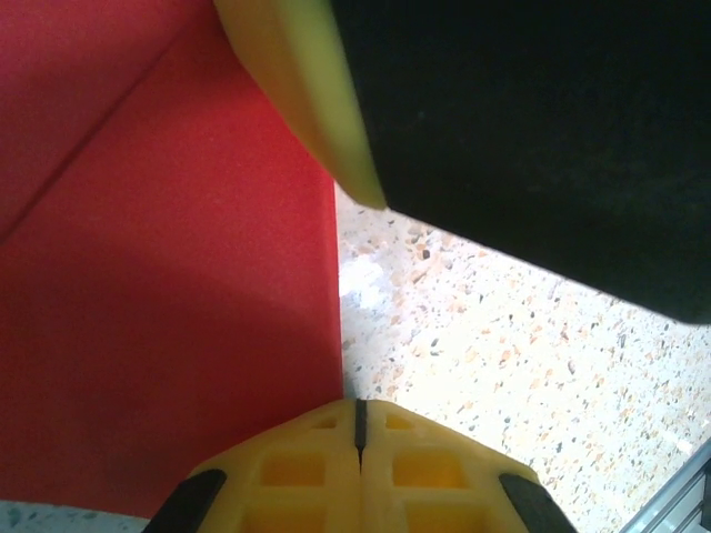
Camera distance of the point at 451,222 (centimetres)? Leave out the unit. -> 4.3
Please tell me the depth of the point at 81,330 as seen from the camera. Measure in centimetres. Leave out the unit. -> 6.5
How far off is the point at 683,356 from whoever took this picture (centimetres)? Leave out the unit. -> 17.2
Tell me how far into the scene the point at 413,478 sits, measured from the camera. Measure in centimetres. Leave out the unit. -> 7.1
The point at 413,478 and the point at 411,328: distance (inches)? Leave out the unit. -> 1.3
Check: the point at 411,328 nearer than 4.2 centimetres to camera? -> No
